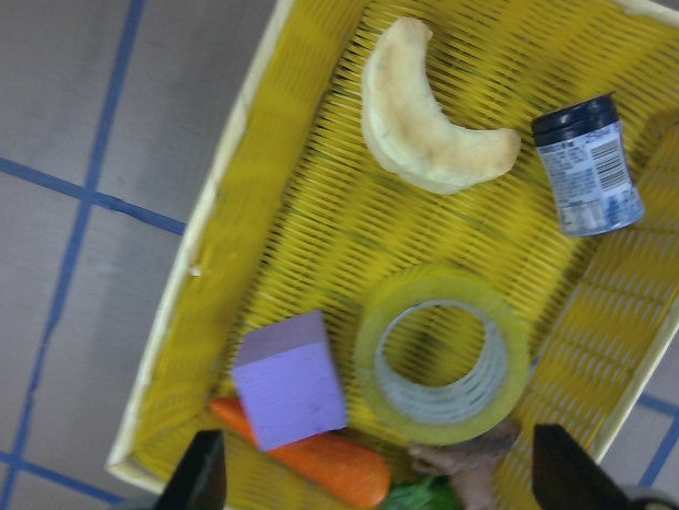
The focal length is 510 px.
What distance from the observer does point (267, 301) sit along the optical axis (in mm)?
367

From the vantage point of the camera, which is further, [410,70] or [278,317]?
[278,317]

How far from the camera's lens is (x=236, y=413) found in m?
0.36

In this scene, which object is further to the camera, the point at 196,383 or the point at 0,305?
the point at 0,305

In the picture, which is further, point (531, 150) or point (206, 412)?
point (206, 412)

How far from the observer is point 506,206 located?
1.149 feet

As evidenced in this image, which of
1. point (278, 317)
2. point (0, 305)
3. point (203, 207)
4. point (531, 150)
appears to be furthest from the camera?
point (0, 305)

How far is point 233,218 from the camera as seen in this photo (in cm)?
32.1

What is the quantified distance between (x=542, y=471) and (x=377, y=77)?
0.763 ft

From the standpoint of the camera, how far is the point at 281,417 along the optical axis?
1.032 feet

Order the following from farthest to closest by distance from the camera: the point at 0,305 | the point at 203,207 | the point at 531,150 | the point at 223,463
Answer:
1. the point at 0,305
2. the point at 531,150
3. the point at 203,207
4. the point at 223,463

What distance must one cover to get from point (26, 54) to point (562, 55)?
1.197ft

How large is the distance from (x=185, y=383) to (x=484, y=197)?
243mm

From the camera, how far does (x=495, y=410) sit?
0.32 m

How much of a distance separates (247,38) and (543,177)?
0.22m

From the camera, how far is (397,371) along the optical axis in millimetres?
375

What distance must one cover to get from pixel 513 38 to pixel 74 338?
38.5cm

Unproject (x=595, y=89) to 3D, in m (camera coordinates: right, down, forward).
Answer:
(0.167, -0.108, 0.331)

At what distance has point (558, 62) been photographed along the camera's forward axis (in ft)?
1.07

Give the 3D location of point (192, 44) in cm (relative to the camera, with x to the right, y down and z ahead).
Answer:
(-10.0, -14.4, 34.8)

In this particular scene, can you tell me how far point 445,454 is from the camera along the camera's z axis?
35.0 centimetres

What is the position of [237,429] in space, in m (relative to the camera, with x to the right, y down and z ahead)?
(-0.073, 0.125, 0.363)

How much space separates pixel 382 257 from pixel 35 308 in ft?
0.89
